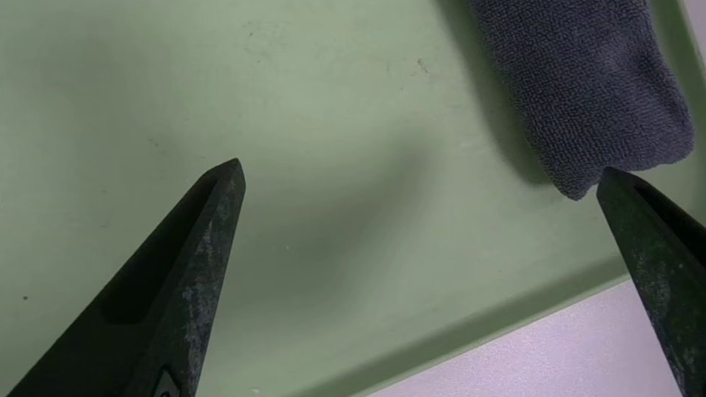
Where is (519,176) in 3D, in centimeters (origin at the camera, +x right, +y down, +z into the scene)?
(7.1, -0.9, 20.0)

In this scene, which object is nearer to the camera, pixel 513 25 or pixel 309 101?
pixel 513 25

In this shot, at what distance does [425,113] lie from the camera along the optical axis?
7.75 inches

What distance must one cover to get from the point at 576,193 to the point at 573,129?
27 millimetres

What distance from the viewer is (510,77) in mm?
175

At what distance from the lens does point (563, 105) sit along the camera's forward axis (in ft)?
0.533

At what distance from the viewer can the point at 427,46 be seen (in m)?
0.196

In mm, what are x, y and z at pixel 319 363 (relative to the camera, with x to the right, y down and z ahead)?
(-14, 69, 201)

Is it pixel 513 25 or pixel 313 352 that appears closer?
pixel 513 25

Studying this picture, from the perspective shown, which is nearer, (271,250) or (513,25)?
(513,25)

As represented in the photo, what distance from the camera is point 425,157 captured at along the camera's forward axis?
0.198 m

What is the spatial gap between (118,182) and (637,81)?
0.642 feet

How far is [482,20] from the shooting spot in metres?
0.175

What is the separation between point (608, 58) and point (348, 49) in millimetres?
97

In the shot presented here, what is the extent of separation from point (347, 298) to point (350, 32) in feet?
0.359

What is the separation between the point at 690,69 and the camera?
195 mm

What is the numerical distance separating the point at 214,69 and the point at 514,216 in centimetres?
13.8

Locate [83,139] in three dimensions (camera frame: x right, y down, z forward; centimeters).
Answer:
(-10.6, -2.3, 19.3)

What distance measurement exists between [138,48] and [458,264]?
15.6 cm

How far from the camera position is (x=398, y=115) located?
7.74 inches

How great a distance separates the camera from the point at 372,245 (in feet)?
0.653
